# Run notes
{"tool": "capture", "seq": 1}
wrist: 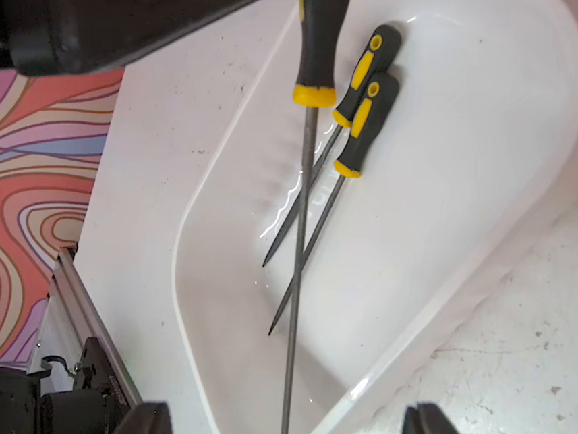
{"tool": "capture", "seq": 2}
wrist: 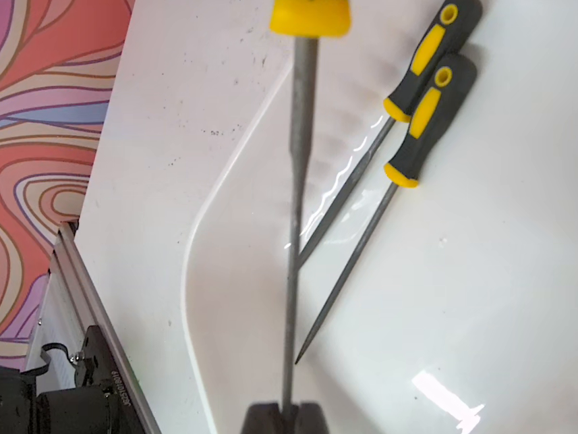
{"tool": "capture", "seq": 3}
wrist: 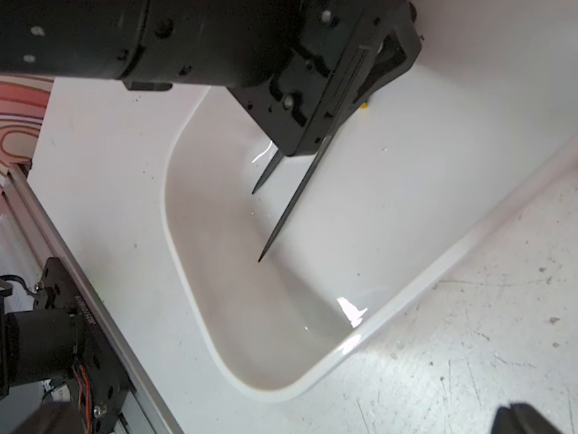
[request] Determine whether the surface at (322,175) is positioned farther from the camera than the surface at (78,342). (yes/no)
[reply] No.
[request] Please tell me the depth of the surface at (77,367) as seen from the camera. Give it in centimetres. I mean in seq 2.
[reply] 49.3
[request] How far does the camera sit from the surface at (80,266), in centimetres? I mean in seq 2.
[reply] 59.3
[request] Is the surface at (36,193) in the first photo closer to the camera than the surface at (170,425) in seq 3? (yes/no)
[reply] No.
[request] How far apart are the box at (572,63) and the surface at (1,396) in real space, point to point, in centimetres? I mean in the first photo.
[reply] 47.2
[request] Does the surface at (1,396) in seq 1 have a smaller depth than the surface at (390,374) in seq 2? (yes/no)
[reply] No.
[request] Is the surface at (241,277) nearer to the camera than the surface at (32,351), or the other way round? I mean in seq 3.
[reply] surface at (241,277)
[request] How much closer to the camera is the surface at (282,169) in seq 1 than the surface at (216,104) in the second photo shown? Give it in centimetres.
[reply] 7.0
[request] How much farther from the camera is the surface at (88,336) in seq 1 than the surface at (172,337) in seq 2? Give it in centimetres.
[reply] 18.8
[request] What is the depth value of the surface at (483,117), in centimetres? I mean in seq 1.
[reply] 22.5
